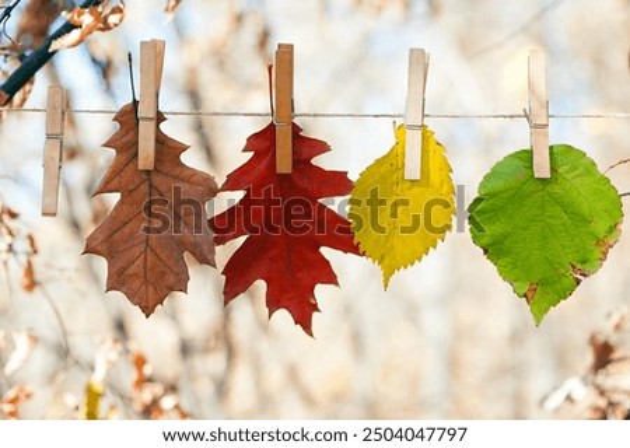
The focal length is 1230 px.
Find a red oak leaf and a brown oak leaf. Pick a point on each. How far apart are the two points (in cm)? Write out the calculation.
Red oak leaf: at (283, 224), depth ≈ 68.2 cm
Brown oak leaf: at (153, 216), depth ≈ 67.8 cm
Difference in the image plane ≈ 7.2 cm
Depth difference = 68.2 − 67.8 = 0.4 cm
Straight-line distance = √(difference in the image plane² + depth difference²) = √(7.2² + 0.4²) = 7.2 cm
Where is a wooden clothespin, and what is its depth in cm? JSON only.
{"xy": [415, 112], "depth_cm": 66.6}
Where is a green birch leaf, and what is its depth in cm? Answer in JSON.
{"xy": [546, 224], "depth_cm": 67.9}
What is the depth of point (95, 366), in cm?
88.6
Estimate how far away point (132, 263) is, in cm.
67.7
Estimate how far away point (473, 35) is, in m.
0.893
